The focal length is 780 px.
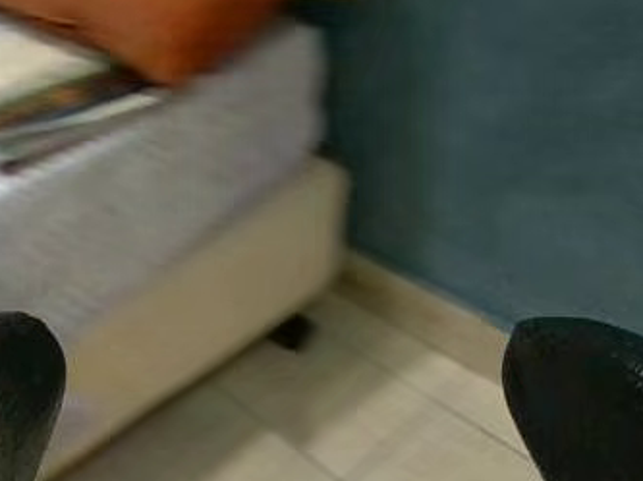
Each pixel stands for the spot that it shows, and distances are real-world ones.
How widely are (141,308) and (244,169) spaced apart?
197mm

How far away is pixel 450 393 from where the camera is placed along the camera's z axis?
3.445ft

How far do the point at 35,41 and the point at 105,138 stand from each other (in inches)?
8.21

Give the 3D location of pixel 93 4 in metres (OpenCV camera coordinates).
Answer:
(-0.237, -0.244, 0.805)

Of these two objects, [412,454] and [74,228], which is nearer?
[74,228]

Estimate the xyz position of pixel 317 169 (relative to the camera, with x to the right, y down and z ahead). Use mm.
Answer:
(-7, -89, 1001)

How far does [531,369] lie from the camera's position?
0.100 metres

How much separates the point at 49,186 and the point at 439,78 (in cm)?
47.0

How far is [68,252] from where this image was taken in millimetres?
749

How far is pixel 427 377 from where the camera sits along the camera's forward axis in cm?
107.4

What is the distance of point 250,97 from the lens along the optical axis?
87.2 cm

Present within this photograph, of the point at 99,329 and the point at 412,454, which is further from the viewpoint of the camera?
the point at 412,454

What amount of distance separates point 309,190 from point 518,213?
0.253m

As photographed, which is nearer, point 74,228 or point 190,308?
point 74,228

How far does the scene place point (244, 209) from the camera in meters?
0.924

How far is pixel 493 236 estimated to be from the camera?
99.0 cm

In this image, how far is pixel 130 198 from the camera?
2.590 ft
